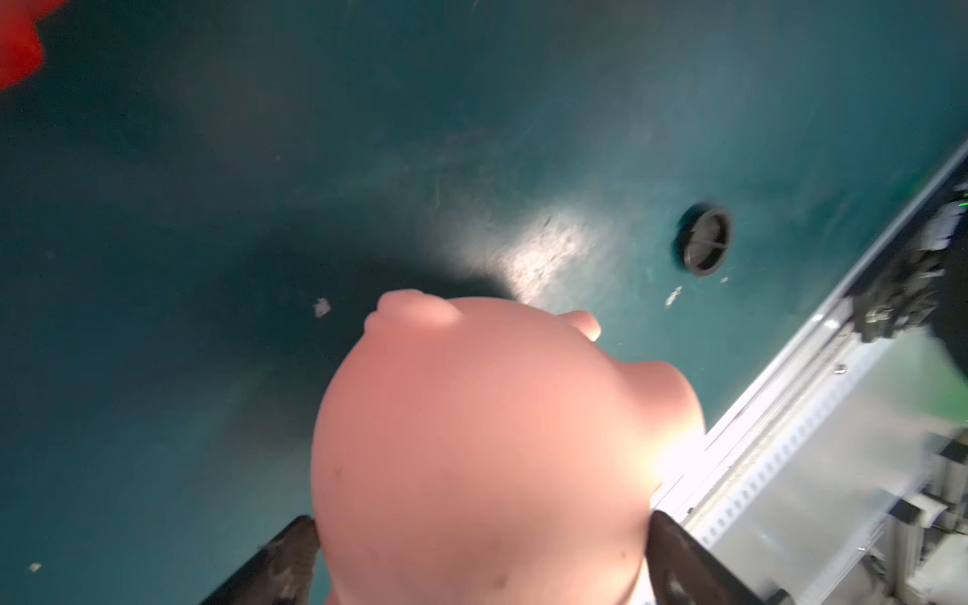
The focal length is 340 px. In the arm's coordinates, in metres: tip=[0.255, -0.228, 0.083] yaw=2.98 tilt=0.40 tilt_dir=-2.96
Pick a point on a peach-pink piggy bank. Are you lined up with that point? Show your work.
Peach-pink piggy bank: at (495, 444)
Where the gripper would land: (480, 504)
Offset right in the picture ~ 0.000 m
Offset up in the picture ~ 0.027 m
Picture right, in the arm's axes = (cos(yaw), sin(yaw)) = (cos(2.98), sin(2.98)) = (-0.987, 0.161)
Picture up, in the arm's axes = (-sin(yaw), cos(yaw)) = (-0.161, -0.987)
Move = offset right * picture right + offset up * picture up = 0.000 * (-0.987, 0.161) + 0.027 * (-0.161, -0.987) = (-0.004, -0.027) m
Goal = tip + move = (0.255, -0.228) + (-0.004, -0.027) = (0.251, -0.255) m
Distance to move = sqrt((-0.004)**2 + (-0.027)**2) = 0.027 m
Lined up (within 0.02 m)? 0.027 >= 0.02, so no
